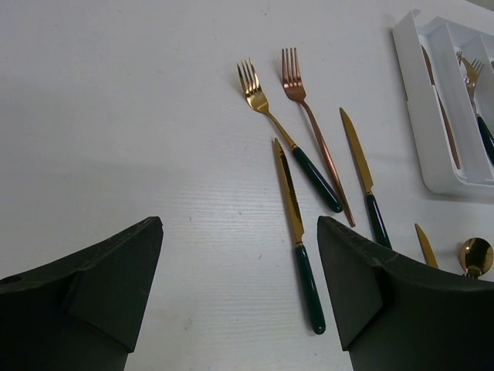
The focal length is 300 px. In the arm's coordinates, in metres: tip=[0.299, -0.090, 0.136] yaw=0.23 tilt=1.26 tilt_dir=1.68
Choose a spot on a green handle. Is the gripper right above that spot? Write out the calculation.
Green handle: at (314, 309)
Spot straight below the gripper: (192, 256)
Offset right in the image: about 0.115 m
Offset up in the image: about -0.044 m
Image right, in the arm's axes = (cos(yaw), sin(yaw)) = (cos(0.23), sin(0.23)) = (0.974, 0.228)
Image up, in the arm's axes = (-sin(yaw), cos(yaw)) = (-0.228, 0.974)
Move = offset right * image right + offset up * image up = 0.115 * (0.974, 0.228) + (-0.044) * (-0.228, 0.974) = (0.122, -0.017) m
New position = tip + move = (0.299, -0.090) + (0.122, -0.017) = (0.421, -0.107) m
Distance to move = sqrt(0.122^2 + (-0.017)^2) = 0.123 m
Lined up (within 0.02 m)? 0.123 >= 0.02, so no
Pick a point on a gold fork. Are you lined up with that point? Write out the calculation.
Gold fork: at (249, 81)
Spot straight below the gripper: (192, 256)
Offset right in the image: about 0.049 m
Offset up in the image: about 0.187 m
Image right, in the arm's axes = (cos(yaw), sin(yaw)) = (cos(0.23), sin(0.23)) = (0.974, 0.228)
Image up, in the arm's axes = (-sin(yaw), cos(yaw)) = (-0.228, 0.974)
Move = offset right * image right + offset up * image up = 0.049 * (0.974, 0.228) + 0.187 * (-0.228, 0.974) = (0.005, 0.193) m
New position = tip + move = (0.299, -0.090) + (0.005, 0.193) = (0.304, 0.103) m
Distance to move = sqrt(0.005^2 + 0.193^2) = 0.193 m
Lined up (within 0.02 m)? 0.193 >= 0.02, so no
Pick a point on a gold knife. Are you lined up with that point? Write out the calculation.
Gold knife: at (426, 247)
Spot straight below the gripper: (192, 256)
Offset right in the image: about 0.279 m
Offset up in the image: about 0.021 m
Image right, in the arm's axes = (cos(yaw), sin(yaw)) = (cos(0.23), sin(0.23)) = (0.974, 0.228)
Image up, in the arm's axes = (-sin(yaw), cos(yaw)) = (-0.228, 0.974)
Move = offset right * image right + offset up * image up = 0.279 * (0.974, 0.228) + 0.021 * (-0.228, 0.974) = (0.267, 0.084) m
New position = tip + move = (0.299, -0.090) + (0.267, 0.084) = (0.566, -0.006) m
Distance to move = sqrt(0.267^2 + 0.084^2) = 0.280 m
Lined up (within 0.02 m)? 0.280 >= 0.02, so no
